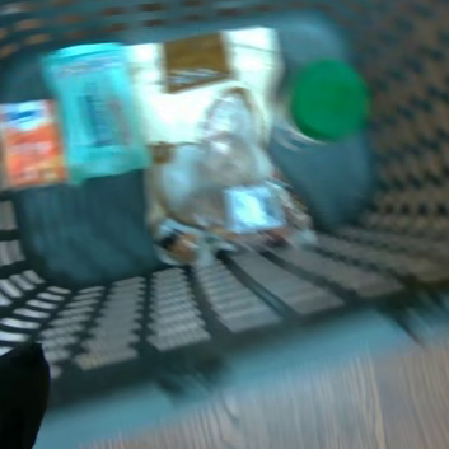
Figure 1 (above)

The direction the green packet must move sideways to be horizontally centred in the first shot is right.
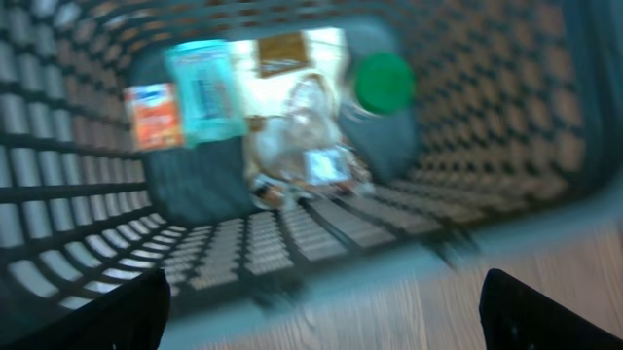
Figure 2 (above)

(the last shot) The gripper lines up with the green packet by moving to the left.
